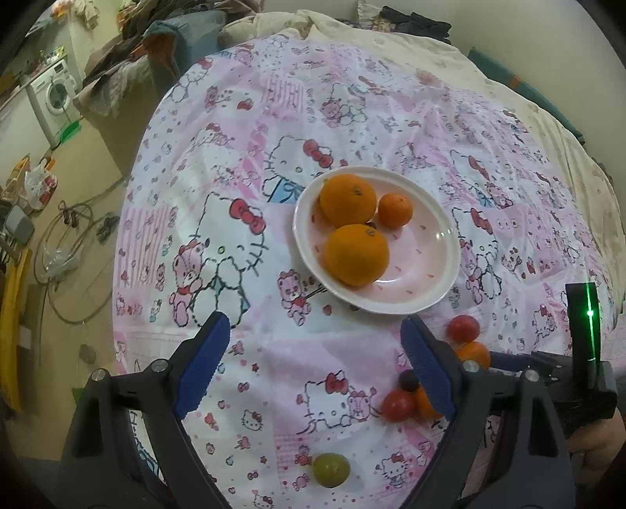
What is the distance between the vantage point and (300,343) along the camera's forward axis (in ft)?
0.647

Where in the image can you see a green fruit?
(331, 470)

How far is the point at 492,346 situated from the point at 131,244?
45.6cm

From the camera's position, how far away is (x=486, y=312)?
0.776 ft

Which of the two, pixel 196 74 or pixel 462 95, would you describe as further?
pixel 462 95

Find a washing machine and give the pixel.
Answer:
(54,98)

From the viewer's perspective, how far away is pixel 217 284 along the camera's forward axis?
0.641 feet

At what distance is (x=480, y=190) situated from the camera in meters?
0.344

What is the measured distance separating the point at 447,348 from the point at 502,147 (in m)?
0.648

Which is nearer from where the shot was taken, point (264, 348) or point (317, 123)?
point (264, 348)

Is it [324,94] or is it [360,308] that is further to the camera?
[324,94]

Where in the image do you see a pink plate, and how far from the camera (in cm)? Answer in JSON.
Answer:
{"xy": [434, 250], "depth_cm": 26.9}

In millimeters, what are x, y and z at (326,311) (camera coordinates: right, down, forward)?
(11, 55, 218)

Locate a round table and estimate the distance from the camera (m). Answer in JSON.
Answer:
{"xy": [243, 274], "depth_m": 0.201}

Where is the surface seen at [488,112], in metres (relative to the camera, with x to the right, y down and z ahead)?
(0.578, -0.462, 0.540)

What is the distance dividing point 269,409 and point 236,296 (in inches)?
3.86

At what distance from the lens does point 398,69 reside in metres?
0.593

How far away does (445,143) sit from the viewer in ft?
1.292

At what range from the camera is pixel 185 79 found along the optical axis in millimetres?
276

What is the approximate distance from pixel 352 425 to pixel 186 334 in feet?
0.533

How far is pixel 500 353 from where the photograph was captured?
0.195 meters
